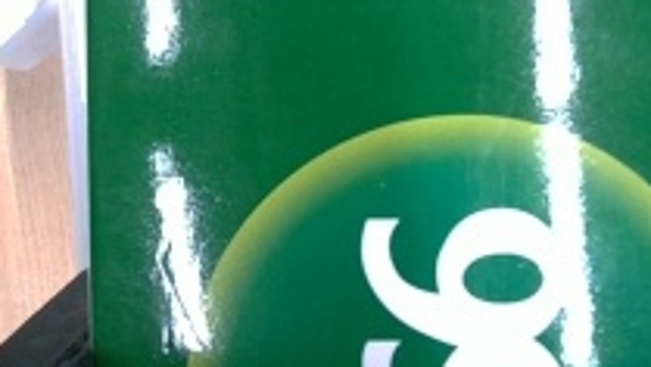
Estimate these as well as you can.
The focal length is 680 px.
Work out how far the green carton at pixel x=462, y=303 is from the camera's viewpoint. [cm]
It's roughly 6.6 cm from the lens.
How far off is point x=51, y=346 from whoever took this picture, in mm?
Somewhere near 72 mm.
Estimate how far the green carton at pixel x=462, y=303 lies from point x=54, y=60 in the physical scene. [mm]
roughly 198 mm
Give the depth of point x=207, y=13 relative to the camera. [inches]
Depth: 2.7 in.
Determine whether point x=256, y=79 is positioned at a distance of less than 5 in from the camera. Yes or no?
Yes.
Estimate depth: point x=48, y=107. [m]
Looks like 0.227 m.
